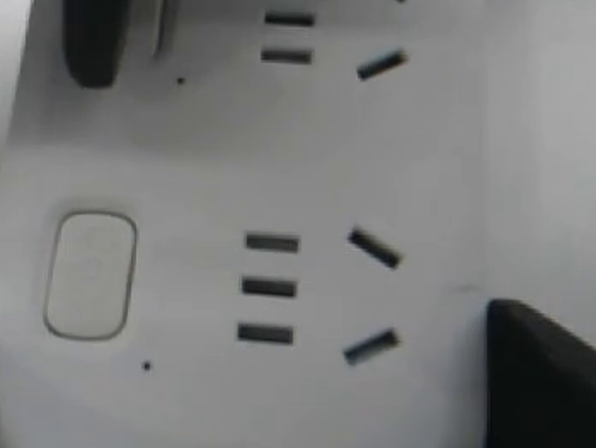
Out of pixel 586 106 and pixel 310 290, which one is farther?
pixel 586 106

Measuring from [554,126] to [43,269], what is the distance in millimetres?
96

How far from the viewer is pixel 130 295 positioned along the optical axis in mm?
104

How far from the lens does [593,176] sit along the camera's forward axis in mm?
154

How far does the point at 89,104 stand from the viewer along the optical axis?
0.111 m

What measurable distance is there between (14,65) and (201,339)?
7.5 centimetres

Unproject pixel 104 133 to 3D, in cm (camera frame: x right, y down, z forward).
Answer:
(-2.6, -1.2, 11.0)

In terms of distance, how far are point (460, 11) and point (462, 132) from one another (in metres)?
0.018

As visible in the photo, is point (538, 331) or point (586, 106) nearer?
point (538, 331)

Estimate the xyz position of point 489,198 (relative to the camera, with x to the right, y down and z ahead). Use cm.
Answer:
(3.3, -0.5, 15.1)

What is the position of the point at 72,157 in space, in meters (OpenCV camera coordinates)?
(-0.030, -0.009, 0.109)

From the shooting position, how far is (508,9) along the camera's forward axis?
0.531 ft

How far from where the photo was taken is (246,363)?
10.3 cm

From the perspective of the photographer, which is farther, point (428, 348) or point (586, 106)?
point (586, 106)

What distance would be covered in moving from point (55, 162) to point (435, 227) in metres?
0.050

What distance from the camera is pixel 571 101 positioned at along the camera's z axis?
0.517 feet

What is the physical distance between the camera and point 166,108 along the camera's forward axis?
4.35 inches

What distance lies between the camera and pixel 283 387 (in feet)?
0.336

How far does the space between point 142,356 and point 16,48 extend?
7.6 centimetres

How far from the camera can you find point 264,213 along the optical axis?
0.108m

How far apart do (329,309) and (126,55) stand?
44mm
